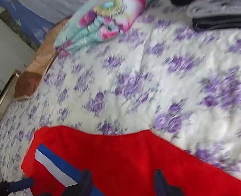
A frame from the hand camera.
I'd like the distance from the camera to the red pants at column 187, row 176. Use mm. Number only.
130
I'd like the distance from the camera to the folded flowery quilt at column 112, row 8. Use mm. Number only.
382
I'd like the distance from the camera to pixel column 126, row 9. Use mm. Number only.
392
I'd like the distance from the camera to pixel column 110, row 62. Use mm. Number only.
353
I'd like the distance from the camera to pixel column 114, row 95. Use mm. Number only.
286
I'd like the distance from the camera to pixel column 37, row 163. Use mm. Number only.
246
